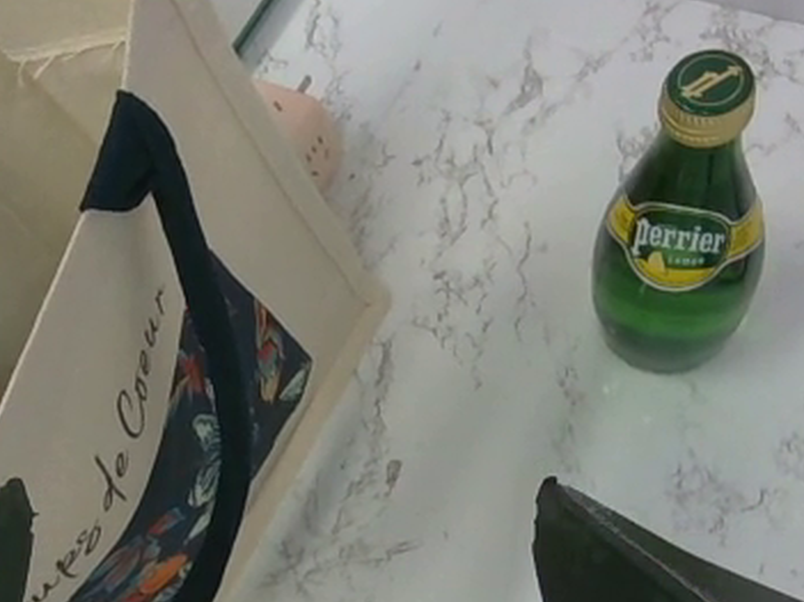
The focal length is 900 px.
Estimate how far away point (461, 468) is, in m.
0.450
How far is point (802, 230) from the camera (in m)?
0.439
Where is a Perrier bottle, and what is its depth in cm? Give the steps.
Pixel: (679, 243)
Endpoints: (608, 210), (759, 210)
Size in pixels = 759 - 608 = 151 px
Physical size ≈ 5.3 cm
Depth = focal length × physical size / size in pixels = 900 × 5.3 / 151 = 31.6 cm
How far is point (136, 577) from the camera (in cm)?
37.2
